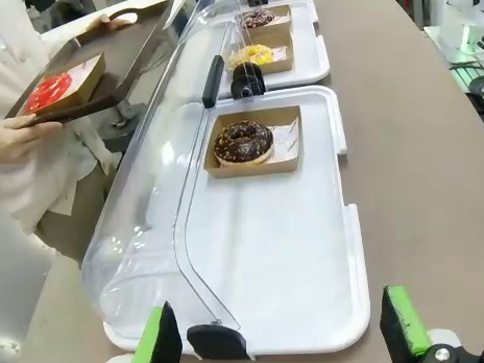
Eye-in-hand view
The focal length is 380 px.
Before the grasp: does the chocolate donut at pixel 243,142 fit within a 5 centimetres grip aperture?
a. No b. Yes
a
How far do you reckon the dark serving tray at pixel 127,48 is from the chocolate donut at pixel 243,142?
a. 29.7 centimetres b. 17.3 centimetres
a
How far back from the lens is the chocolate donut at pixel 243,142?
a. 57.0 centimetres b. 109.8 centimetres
a
